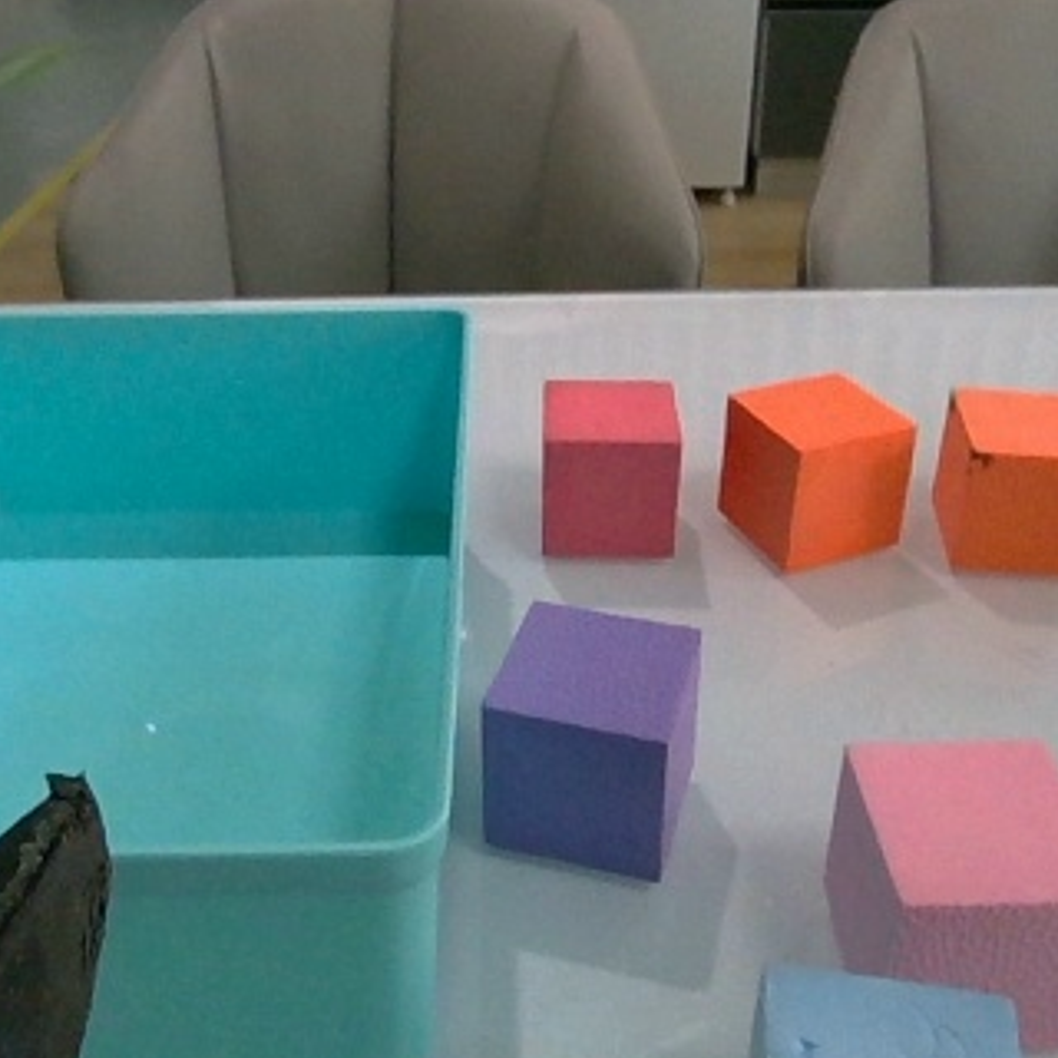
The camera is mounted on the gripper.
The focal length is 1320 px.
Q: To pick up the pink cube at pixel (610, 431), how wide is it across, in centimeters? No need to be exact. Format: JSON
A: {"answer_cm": 6}
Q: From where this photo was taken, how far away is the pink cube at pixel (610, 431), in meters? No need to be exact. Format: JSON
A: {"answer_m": 0.56}
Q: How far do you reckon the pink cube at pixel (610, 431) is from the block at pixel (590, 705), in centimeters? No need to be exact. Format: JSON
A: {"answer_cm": 19}
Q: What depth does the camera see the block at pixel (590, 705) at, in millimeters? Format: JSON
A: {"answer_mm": 402}
